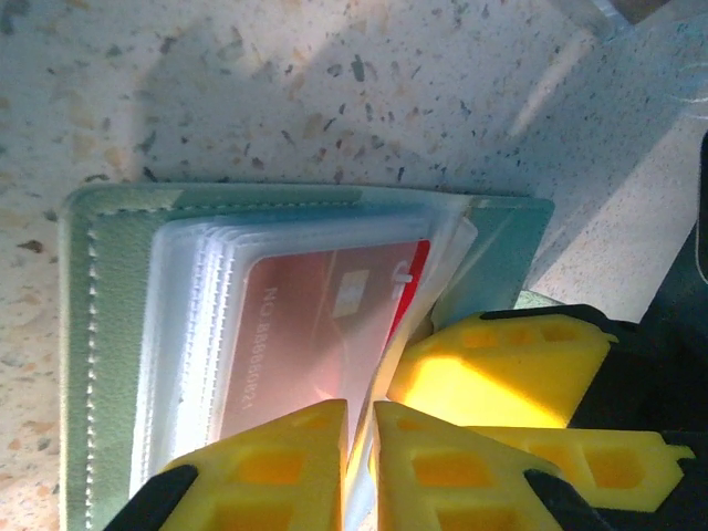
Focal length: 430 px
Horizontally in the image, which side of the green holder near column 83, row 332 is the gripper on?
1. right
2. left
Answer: 1. right
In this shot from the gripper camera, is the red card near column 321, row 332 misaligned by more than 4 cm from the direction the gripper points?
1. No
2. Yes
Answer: 1. No
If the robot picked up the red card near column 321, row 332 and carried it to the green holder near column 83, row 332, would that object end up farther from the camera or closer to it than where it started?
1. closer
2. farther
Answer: 1. closer
